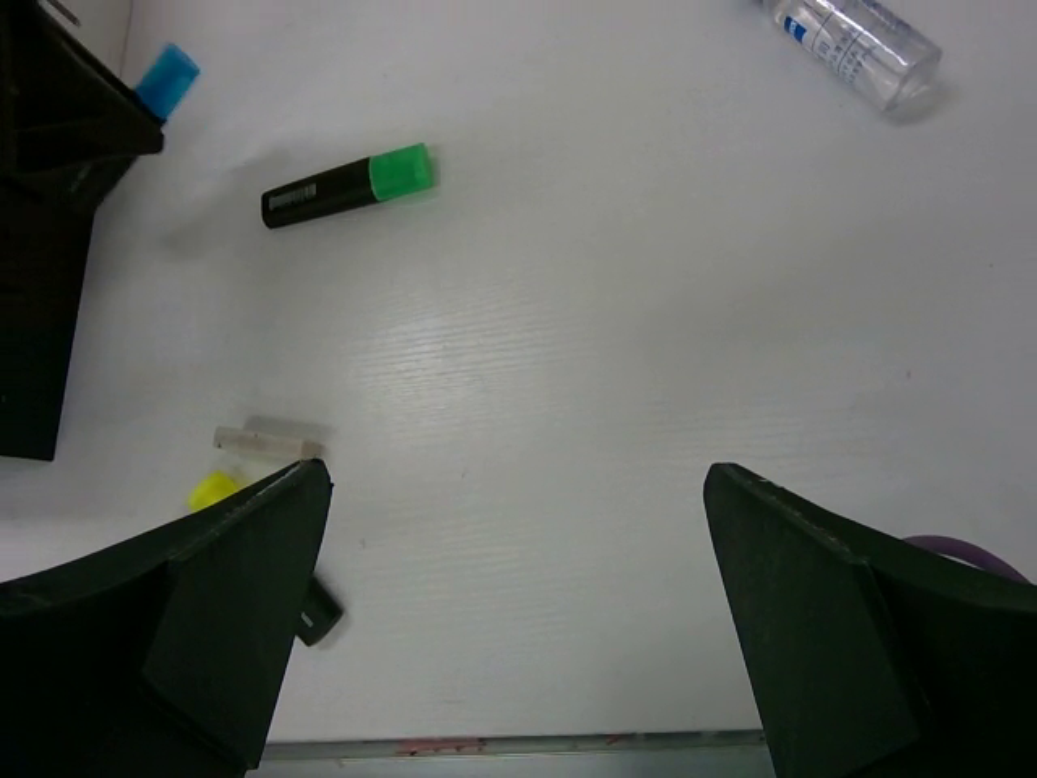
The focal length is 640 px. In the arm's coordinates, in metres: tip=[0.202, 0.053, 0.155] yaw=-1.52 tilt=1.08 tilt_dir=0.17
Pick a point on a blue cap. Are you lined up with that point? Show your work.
Blue cap: pixel (170, 76)
Going straight down, the gripper lands at: (596, 500)
Gap right in the picture ≈ -0.199 m
Gap up in the picture ≈ 0.210 m
Picture right, in the arm's axes = (cos(yaw), sin(yaw)) = (cos(-1.52), sin(-1.52)) = (0.051, -0.999)
Picture up, in the arm's axes = (-sin(yaw), cos(yaw)) = (0.999, 0.051)
Move = gap right × picture right + gap up × picture up = -0.199 × (0.051, -0.999) + 0.210 × (0.999, 0.051) = (0.200, 0.210) m
Target = tip + move = (0.202, 0.053) + (0.200, 0.210) = (0.402, 0.263) m
Length of the move = √(0.200² + 0.210²) = 0.290 m
Lined up (within 0.02 m)? 0.290 ≥ 0.02, so no
